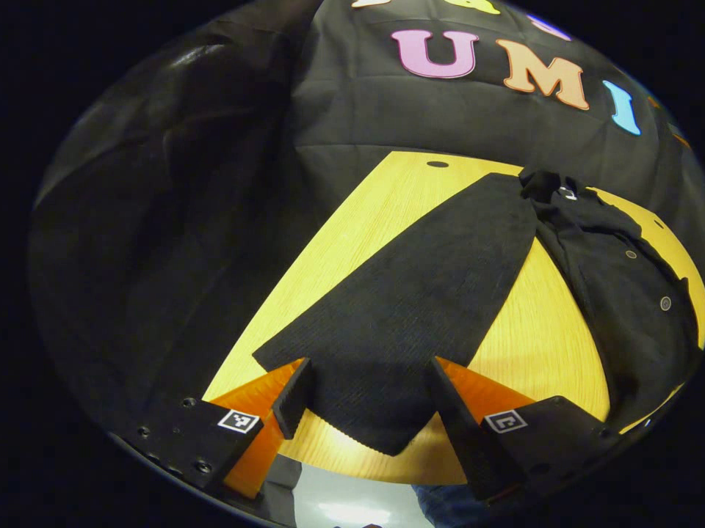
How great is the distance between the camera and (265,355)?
14.9cm

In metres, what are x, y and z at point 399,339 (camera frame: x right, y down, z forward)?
(0.031, 0.059, 0.149)

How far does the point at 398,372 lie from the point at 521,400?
80 millimetres

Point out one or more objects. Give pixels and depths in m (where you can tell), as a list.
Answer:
- yellow wooden table (372, 213): 0.289 m
- black buttoned garment (626, 307)

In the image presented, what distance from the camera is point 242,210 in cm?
53.8

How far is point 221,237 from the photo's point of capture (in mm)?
479

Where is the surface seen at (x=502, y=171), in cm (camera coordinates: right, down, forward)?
(35.3, -25.5, 43.0)

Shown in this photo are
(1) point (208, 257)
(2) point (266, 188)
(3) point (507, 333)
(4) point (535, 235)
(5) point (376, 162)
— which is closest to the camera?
(3) point (507, 333)

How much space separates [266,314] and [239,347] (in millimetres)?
39

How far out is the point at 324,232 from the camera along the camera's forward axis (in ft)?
0.866

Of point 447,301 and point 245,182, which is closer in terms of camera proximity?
point 447,301

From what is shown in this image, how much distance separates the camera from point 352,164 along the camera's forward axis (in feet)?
2.506

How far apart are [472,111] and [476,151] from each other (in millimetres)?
164

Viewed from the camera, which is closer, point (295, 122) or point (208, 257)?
point (208, 257)

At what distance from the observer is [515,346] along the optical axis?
12.9 centimetres

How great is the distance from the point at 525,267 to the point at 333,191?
76.8 cm

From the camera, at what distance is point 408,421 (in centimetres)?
10.1

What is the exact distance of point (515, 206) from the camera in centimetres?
26.9
